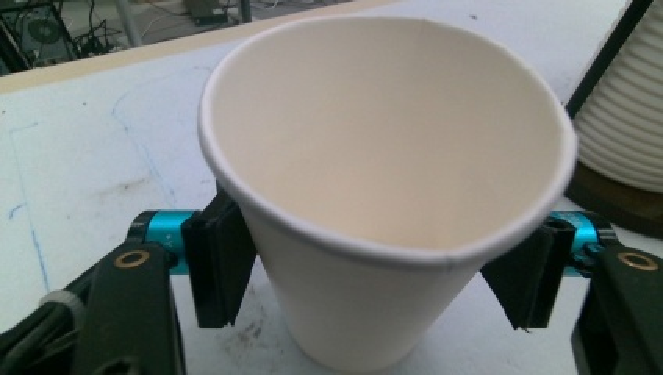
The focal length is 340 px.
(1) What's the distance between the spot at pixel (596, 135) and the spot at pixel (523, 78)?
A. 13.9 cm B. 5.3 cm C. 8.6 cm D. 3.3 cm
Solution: A
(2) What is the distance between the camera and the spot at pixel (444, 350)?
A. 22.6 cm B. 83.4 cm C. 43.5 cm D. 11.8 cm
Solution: D
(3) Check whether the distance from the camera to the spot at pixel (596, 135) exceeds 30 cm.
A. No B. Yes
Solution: A
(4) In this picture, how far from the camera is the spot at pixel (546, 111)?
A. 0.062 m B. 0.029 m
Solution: A
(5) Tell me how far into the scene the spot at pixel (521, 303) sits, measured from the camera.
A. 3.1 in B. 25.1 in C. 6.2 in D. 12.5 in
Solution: A
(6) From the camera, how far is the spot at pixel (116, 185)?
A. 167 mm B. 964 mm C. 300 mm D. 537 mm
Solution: A
